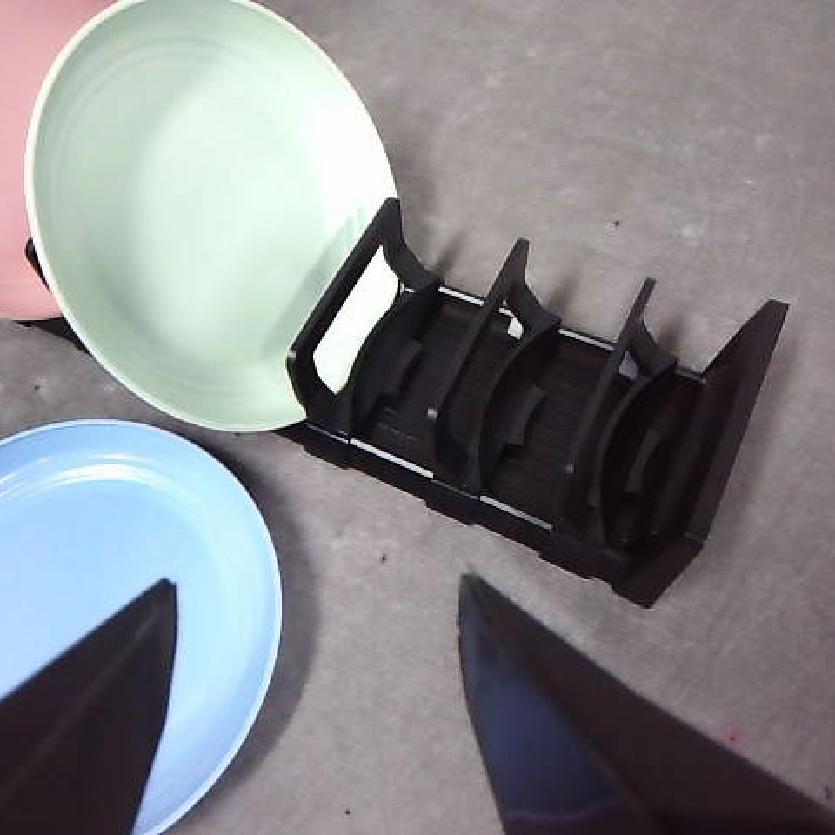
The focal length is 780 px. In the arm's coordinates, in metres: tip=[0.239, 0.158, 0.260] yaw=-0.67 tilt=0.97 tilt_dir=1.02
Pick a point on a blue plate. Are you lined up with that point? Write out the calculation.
Blue plate: pixel (58, 522)
Where the gripper would land if lowered straight down: (407, 808)
Offset right in the picture ≈ -0.164 m
Offset up in the picture ≈ 0.125 m
Picture right, in the arm's axes = (cos(yaw), sin(yaw)) = (cos(-0.67), sin(-0.67)) = (0.784, -0.621)
Picture up, in the arm's axes = (-sin(yaw), cos(yaw)) = (0.621, 0.784)
Move = offset right × picture right + offset up × picture up = -0.164 × (0.784, -0.621) + 0.125 × (0.621, 0.784) = (-0.051, 0.200) m
Target = tip + move = (0.239, 0.158) + (-0.051, 0.200) = (0.188, 0.358) m
Distance to move = √((-0.051)² + 0.200²) = 0.206 m
Lined up (within 0.02 m)? 0.206 ≥ 0.02, so no
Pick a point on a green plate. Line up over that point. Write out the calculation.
Green plate: pixel (207, 173)
Where the gripper would land if lowered straight down: (407, 808)
Offset right in the picture ≈ -0.075 m
Offset up in the picture ≈ 0.264 m
Picture right, in the arm's axes = (cos(yaw), sin(yaw)) = (cos(-0.67), sin(-0.67)) = (0.784, -0.621)
Picture up, in the arm's axes = (-sin(yaw), cos(yaw)) = (0.621, 0.784)
Move = offset right × picture right + offset up × picture up = -0.075 × (0.784, -0.621) + 0.264 × (0.621, 0.784) = (0.105, 0.254) m
Target = tip + move = (0.239, 0.158) + (0.105, 0.254) = (0.344, 0.412) m
Distance to move = √(0.105² + 0.254²) = 0.275 m
Lined up to begin with (within 0.02 m)? 0.275 ≥ 0.02, so no
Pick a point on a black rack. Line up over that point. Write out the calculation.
Black rack: pixel (536, 427)
Where the gripper would land if lowered straight down: (407, 808)
Offset right in the picture ≈ 0.074 m
Offset up in the picture ≈ 0.167 m
Picture right, in the arm's axes = (cos(yaw), sin(yaw)) = (cos(-0.67), sin(-0.67)) = (0.784, -0.621)
Picture up, in the arm's axes = (-sin(yaw), cos(yaw)) = (0.621, 0.784)
Move = offset right × picture right + offset up × picture up = 0.074 × (0.784, -0.621) + 0.167 × (0.621, 0.784) = (0.162, 0.085) m
Target = tip + move = (0.239, 0.158) + (0.162, 0.085) = (0.401, 0.243) m
Distance to move = √(0.162² + 0.085²) = 0.183 m
Lined up to begin with (within 0.02 m)? 0.183 ≥ 0.02, so no
